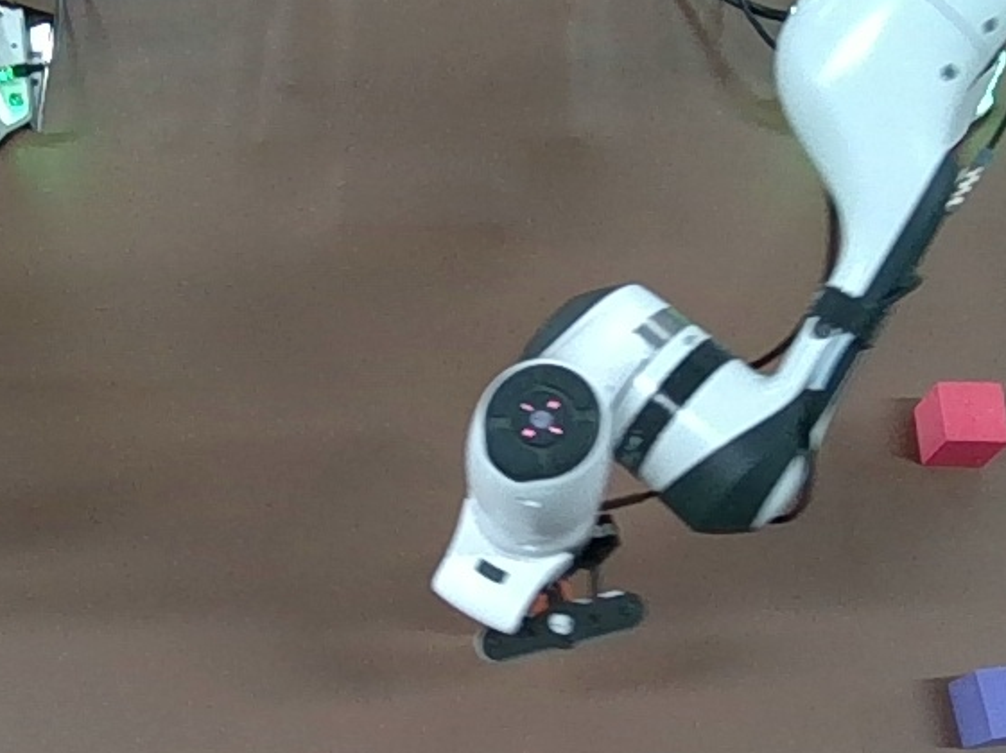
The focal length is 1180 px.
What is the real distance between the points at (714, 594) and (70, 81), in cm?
90.7
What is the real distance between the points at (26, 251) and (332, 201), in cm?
33.0
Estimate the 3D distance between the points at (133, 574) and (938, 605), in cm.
75.9
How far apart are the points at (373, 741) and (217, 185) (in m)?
0.630
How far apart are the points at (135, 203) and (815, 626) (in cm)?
82.4
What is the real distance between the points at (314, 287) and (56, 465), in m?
0.320
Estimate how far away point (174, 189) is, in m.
1.285
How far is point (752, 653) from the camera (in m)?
1.090
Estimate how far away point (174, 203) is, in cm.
127.9
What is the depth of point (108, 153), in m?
1.303
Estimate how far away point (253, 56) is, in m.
1.336
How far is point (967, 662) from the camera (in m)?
1.082
